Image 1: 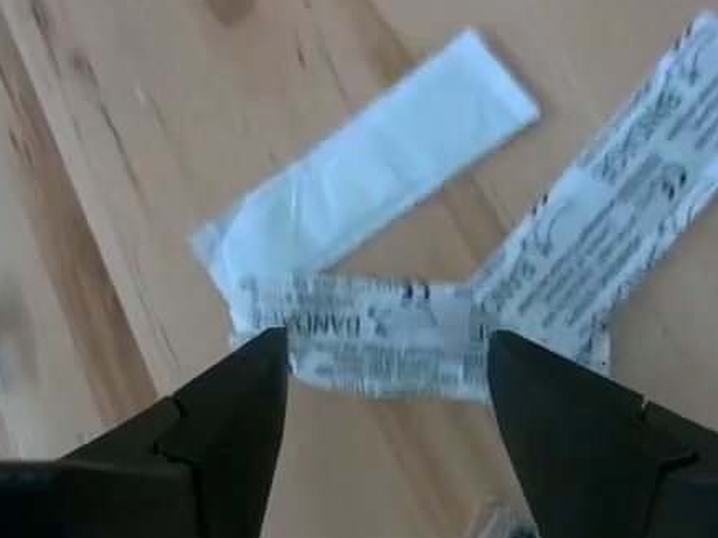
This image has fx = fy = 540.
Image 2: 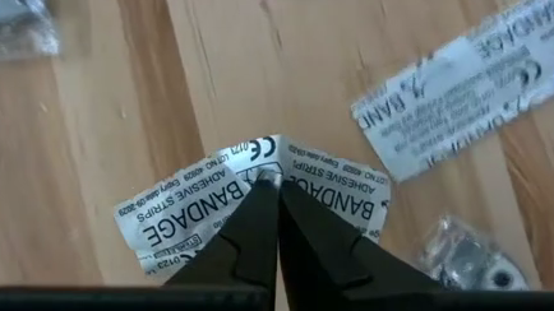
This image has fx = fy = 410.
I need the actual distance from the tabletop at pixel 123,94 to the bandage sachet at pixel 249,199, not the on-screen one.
6.7 centimetres
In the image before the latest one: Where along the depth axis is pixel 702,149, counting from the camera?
12.7 centimetres
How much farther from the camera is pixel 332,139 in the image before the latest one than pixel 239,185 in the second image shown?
3.0 centimetres
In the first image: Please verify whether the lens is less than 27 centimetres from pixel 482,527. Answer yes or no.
Yes
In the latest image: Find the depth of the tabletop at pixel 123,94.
13.2 centimetres
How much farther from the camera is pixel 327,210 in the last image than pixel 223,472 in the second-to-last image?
2.2 centimetres
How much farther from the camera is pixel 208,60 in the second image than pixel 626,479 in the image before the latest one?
6.7 centimetres
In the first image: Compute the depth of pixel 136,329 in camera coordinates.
14.0 centimetres
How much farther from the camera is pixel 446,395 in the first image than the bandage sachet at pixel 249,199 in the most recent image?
3.4 centimetres
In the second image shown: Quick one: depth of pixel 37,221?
13.4 centimetres
